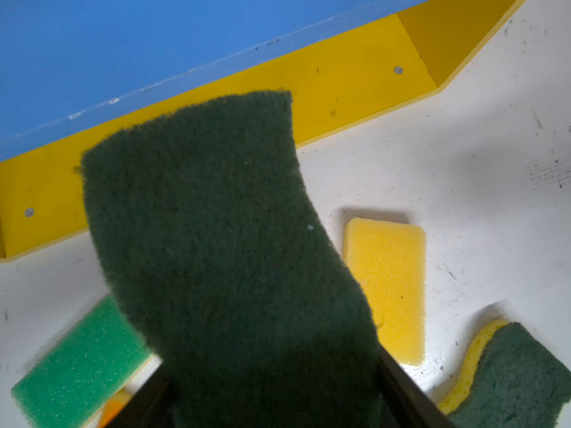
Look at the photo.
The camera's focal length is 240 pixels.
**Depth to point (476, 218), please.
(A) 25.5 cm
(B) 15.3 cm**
(A) 25.5 cm

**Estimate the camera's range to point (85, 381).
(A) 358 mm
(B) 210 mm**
(B) 210 mm

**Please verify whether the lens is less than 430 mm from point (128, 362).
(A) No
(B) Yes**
(B) Yes

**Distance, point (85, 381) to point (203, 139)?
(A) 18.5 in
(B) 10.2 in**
(B) 10.2 in

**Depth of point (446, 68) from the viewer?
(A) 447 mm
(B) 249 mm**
(B) 249 mm

